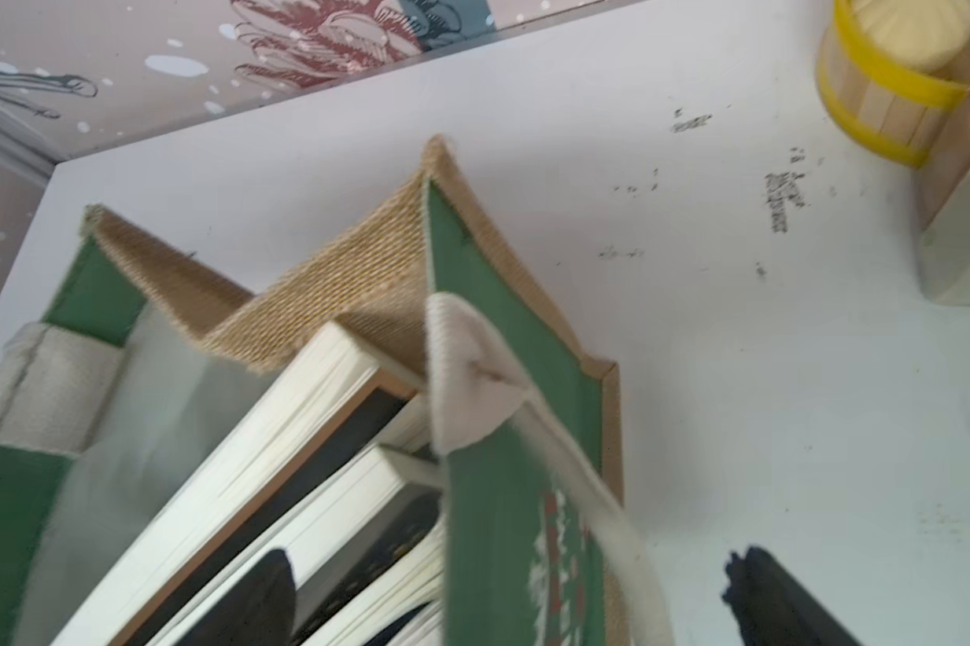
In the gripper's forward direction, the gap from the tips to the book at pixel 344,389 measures 2.9 inches.
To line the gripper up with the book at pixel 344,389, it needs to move 2.2 inches left.
